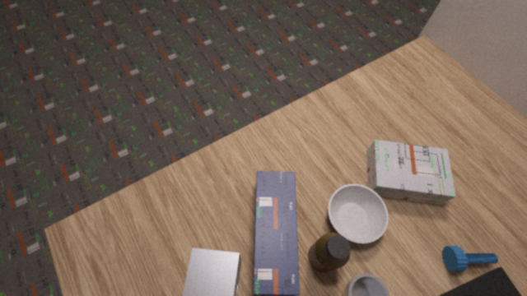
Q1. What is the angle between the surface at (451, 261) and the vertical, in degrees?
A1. around 0 deg

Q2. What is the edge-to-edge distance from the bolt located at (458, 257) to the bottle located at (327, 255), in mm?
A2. around 172 millimetres

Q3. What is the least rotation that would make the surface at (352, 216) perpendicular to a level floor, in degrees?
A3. around 90 deg

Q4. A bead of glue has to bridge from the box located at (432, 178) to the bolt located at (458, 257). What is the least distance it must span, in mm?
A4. around 74 millimetres

